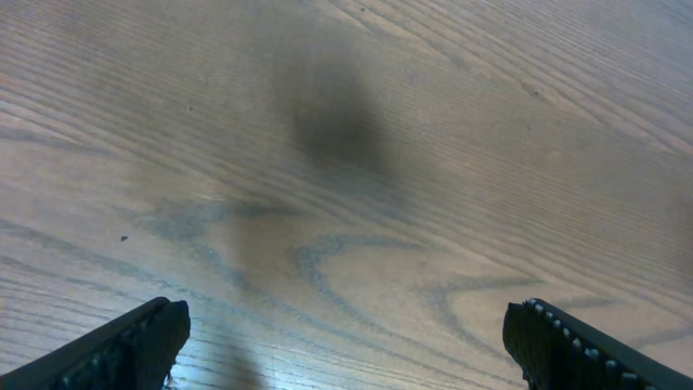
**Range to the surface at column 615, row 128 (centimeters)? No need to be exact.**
It's 37 centimeters away.

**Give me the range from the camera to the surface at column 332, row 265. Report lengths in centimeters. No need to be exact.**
The surface at column 332, row 265 sits about 27 centimeters away.

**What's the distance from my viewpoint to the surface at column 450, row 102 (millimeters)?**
It's 329 millimeters away.

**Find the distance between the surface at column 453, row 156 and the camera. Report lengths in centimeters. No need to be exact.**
Roughly 32 centimeters from the viewpoint.

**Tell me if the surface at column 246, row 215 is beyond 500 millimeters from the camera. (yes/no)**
No.

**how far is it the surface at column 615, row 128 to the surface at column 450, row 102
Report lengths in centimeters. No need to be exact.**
It's about 20 centimeters.

